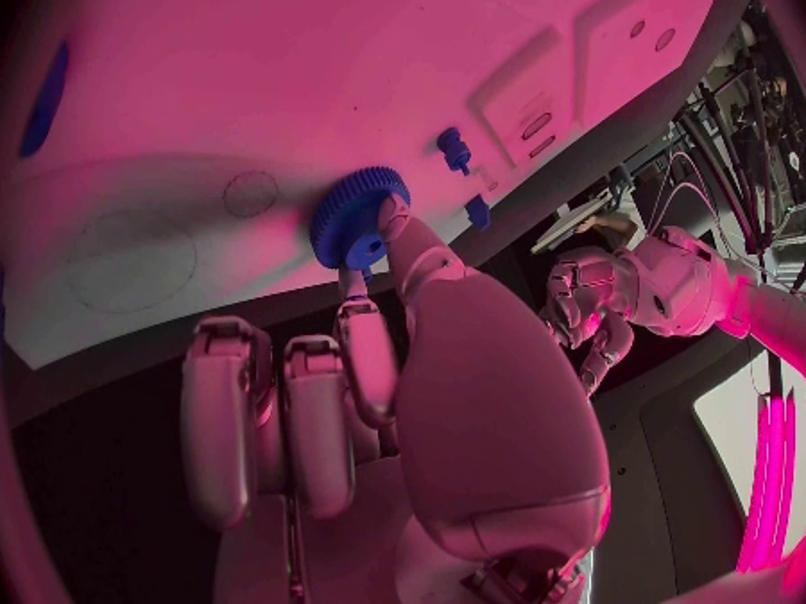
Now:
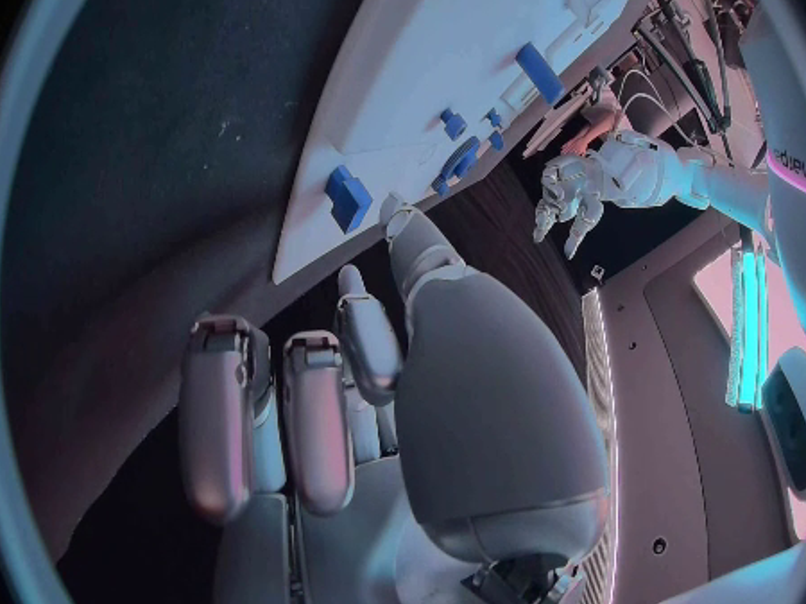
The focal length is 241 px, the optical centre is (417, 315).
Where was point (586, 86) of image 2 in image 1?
[605, 191]
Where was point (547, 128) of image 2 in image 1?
[560, 226]
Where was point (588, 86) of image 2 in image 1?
[607, 191]
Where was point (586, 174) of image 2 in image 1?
[615, 283]
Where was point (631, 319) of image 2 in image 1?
[623, 441]
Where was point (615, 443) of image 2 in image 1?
[589, 577]
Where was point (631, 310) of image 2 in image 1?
[624, 431]
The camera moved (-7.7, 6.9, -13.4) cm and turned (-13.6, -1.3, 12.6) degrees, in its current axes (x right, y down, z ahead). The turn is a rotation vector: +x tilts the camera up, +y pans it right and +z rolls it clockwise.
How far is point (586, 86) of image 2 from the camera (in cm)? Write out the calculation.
In image 1: (605, 191)
Lens distortion: too large to triangulate
Estimated depth ≈ 103.5 cm
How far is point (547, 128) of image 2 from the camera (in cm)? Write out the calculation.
In image 1: (560, 226)
Lens distortion: too large to triangulate
Estimated depth ≈ 127.1 cm
